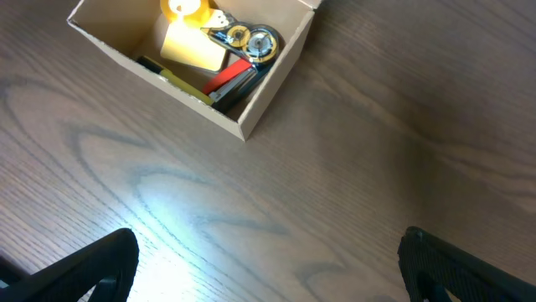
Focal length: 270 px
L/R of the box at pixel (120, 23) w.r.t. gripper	left
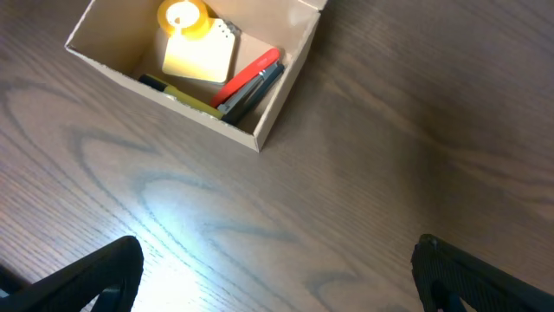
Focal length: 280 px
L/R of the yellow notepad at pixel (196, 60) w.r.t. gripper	left
